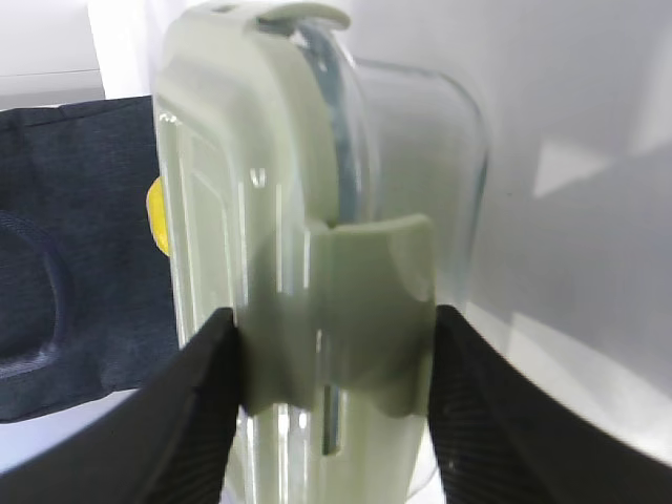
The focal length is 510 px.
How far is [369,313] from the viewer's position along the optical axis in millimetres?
90

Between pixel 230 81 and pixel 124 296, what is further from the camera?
pixel 124 296

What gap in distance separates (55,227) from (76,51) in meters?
0.571

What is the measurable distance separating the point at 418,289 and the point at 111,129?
1.170 ft

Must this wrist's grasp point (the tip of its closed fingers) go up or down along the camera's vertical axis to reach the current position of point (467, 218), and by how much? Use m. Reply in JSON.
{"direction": "up", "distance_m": 0.029}

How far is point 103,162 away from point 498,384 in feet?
1.190

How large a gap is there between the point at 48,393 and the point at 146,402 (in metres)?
0.346

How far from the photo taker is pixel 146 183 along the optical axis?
384 mm

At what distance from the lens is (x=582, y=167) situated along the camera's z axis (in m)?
0.097

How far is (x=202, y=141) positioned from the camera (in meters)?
0.115

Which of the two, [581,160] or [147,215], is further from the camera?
[147,215]

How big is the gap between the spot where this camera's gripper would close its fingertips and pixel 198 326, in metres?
0.052

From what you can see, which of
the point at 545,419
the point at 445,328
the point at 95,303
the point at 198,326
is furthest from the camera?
the point at 95,303

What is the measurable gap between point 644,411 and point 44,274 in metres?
0.353

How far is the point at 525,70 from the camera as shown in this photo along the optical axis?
0.104 meters

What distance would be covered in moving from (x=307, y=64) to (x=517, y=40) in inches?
1.81

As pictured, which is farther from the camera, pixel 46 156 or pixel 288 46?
pixel 46 156

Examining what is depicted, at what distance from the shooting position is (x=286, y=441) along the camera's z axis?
0.104 meters

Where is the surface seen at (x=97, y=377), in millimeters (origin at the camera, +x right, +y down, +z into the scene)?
(-175, 105, 377)

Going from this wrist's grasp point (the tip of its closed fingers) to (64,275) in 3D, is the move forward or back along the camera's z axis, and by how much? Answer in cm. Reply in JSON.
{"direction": "forward", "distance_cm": 21.2}

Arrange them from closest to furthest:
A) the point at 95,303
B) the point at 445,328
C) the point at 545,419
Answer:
1. the point at 545,419
2. the point at 445,328
3. the point at 95,303

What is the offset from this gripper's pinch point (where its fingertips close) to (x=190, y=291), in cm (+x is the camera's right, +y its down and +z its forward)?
(-4.3, -0.8, 3.2)

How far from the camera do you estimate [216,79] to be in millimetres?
103

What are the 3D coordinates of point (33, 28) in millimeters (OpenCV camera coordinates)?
(-450, -302, 765)

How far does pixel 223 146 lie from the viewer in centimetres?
9.8

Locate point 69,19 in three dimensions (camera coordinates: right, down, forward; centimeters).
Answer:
(-40.0, -31.9, 77.3)

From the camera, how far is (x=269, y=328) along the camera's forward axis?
9.8 cm
